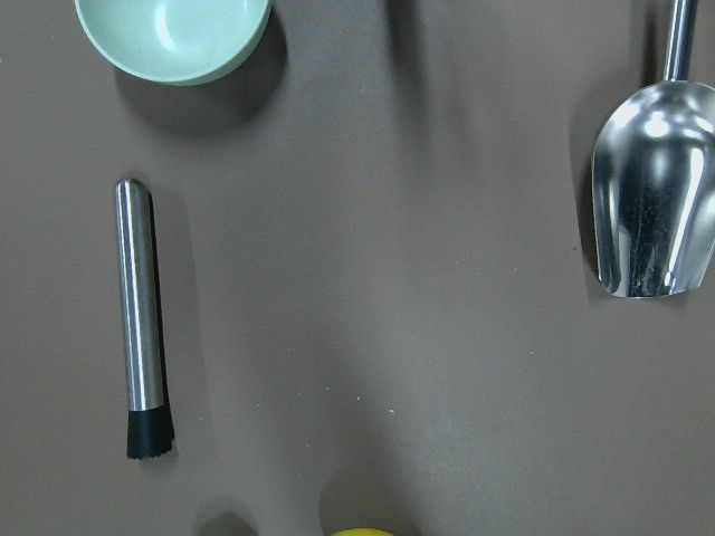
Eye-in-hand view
point <108, 428> observed depth: 40.5 centimetres
camera range to point <508, 137>: 38.3 centimetres
point <313, 278> depth from viewpoint: 39.4 centimetres
